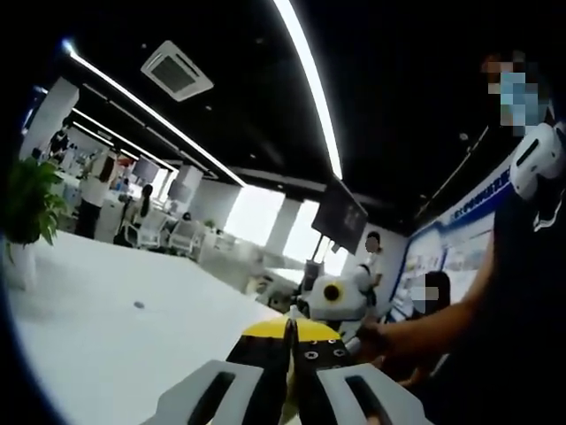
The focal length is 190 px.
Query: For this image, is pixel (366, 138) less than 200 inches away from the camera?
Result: yep
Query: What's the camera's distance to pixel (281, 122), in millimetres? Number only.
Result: 2654
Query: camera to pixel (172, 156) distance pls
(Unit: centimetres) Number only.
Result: 523.6
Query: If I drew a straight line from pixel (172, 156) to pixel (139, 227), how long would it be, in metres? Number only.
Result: 4.674
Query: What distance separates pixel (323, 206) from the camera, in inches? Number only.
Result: 39.8
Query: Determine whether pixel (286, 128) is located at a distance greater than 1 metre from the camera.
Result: yep
